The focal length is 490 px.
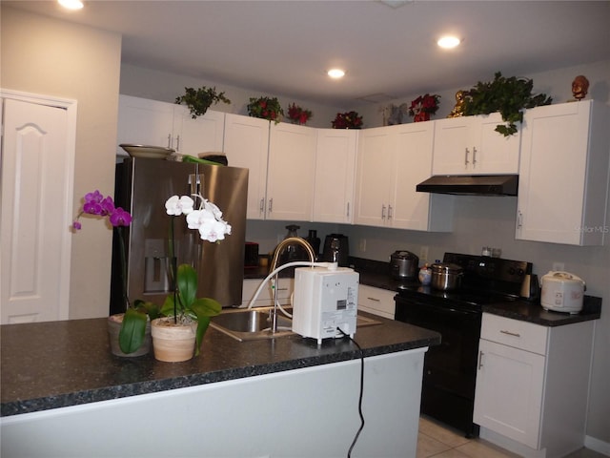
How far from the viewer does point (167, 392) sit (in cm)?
147

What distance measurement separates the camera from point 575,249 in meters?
3.24

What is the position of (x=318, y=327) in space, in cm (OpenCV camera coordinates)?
(5, 37, 183)

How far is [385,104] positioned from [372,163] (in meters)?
0.75

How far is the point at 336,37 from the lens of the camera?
2.93 m

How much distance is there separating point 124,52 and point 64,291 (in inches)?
68.2

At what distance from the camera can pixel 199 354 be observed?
1637 millimetres

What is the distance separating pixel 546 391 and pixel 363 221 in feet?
6.52

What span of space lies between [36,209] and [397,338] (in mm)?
2197

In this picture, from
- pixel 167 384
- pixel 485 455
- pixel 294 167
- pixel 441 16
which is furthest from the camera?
pixel 294 167

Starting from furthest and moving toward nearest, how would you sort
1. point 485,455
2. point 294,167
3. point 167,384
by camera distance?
point 294,167 → point 485,455 → point 167,384

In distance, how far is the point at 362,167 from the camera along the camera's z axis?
433 centimetres

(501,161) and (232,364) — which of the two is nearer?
(232,364)

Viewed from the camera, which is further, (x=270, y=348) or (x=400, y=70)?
(x=400, y=70)

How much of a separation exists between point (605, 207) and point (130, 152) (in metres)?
3.07

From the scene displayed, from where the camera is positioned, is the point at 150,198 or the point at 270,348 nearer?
the point at 270,348

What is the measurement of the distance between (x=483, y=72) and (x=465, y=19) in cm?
103

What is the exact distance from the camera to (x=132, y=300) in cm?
306

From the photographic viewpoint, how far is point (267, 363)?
160 cm

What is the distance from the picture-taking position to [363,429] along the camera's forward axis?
1963 mm

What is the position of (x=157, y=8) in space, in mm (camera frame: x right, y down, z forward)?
(-799, -1197, 2639)

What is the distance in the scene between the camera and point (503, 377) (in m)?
3.02

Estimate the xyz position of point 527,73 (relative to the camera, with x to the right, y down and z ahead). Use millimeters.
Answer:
(1583, -1102, 3461)
